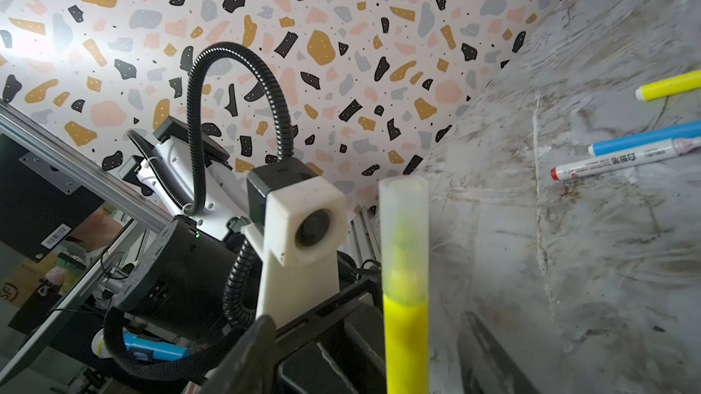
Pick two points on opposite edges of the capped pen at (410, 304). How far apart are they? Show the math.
True span ≈ 1.5 cm
Edges: (383, 305), (428, 304)
Span in pixels = √((428 − 383)² + (305 − 304)²) = 45 px
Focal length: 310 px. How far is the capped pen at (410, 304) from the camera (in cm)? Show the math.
Depth = focal length × true span ÷ span in pixels = 310 × 1.5 ÷ 45 = 10.3 cm
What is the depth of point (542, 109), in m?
0.459
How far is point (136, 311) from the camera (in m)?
0.184
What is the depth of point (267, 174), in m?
0.154
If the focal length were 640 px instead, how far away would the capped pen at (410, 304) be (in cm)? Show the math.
Depth = focal length × true span ÷ span in pixels = 640 × 1.5 ÷ 45 = 21.3 cm
